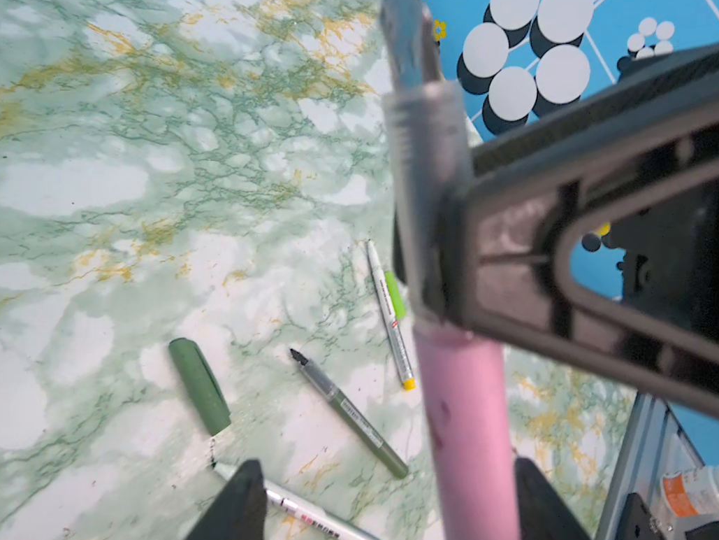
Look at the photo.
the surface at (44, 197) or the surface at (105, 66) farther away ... surface at (105, 66)
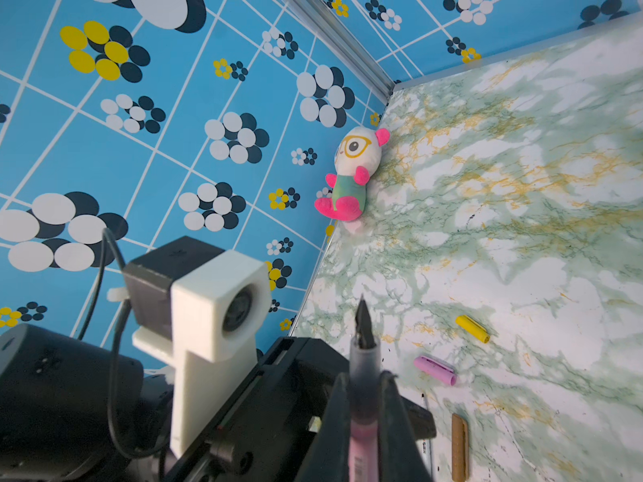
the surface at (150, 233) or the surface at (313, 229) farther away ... surface at (313, 229)
